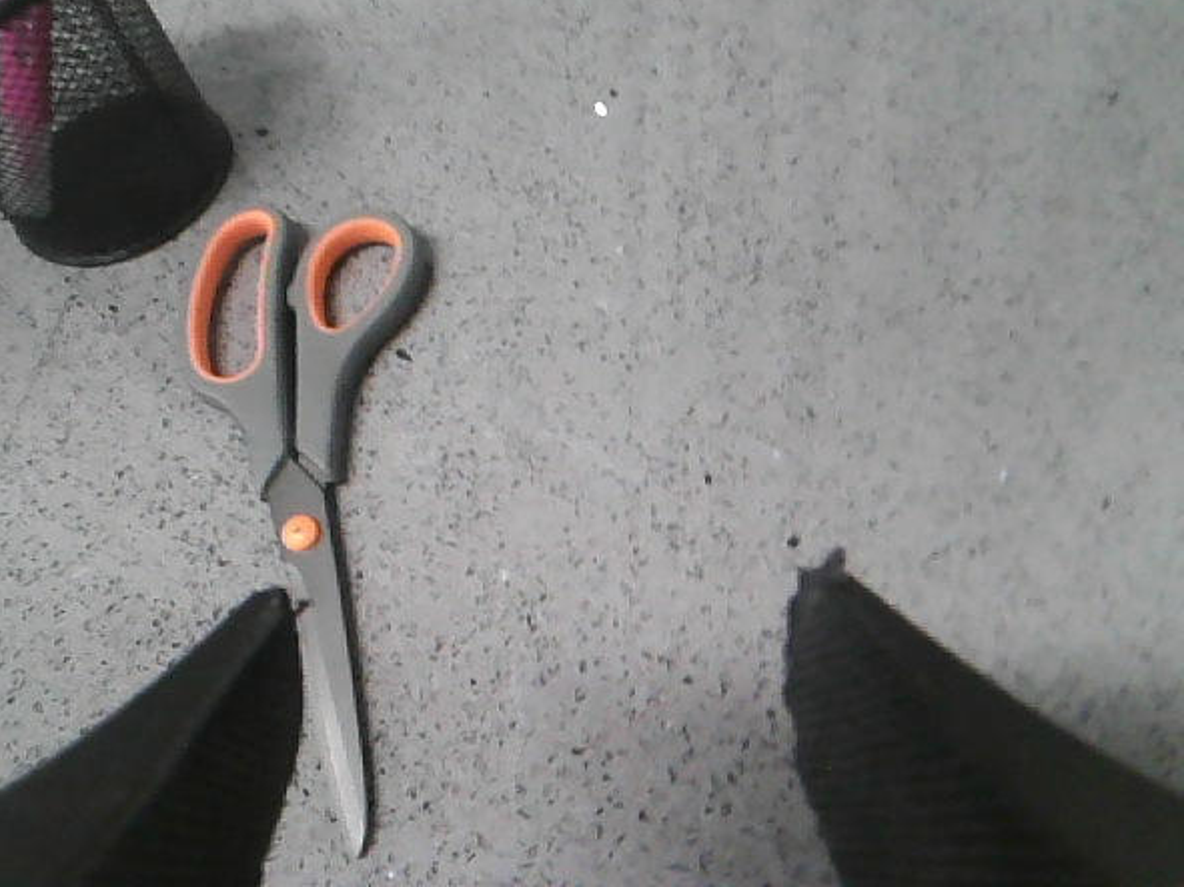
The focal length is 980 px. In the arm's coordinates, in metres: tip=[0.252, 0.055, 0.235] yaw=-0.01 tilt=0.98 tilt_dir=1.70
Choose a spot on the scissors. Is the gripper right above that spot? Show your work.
Scissors: pixel (293, 429)
Where the gripper would land: (674, 838)
Offset right in the image ≈ -0.097 m
Offset up in the image ≈ 0.112 m
Image right, in the arm's axes = (cos(yaw), sin(yaw)) = (cos(-0.01), sin(-0.01)) = (1.000, -0.010)
Image up, in the arm's axes = (-sin(yaw), cos(yaw)) = (0.010, 1.000)
Move = offset right * image right + offset up * image up = -0.097 * (1.000, -0.010) + 0.112 * (0.010, 1.000) = (-0.096, 0.113) m
Target = tip + move = (0.252, 0.055) + (-0.096, 0.113) = (0.156, 0.168) m
Distance to move = sqrt((-0.096)^2 + 0.113^2) = 0.148 m
Lined up (within 0.02 m)? 0.148 >= 0.02, so no
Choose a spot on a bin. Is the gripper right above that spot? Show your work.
Bin: pixel (105, 149)
Where the gripper would land: (674, 838)
Offset right in the image ≈ -0.159 m
Offset up in the image ≈ 0.207 m
Image right, in the arm's axes = (cos(yaw), sin(yaw)) = (cos(-0.01), sin(-0.01)) = (1.000, -0.010)
Image up, in the arm's axes = (-sin(yaw), cos(yaw)) = (0.010, 1.000)
Move = offset right * image right + offset up * image up = -0.159 * (1.000, -0.010) + 0.207 * (0.010, 1.000) = (-0.157, 0.209) m
Target = tip + move = (0.252, 0.055) + (-0.157, 0.209) = (0.095, 0.264) m
Distance to move = sqrt((-0.157)^2 + 0.209^2) = 0.261 m
Lined up (within 0.02 m)? 0.261 >= 0.02, so no
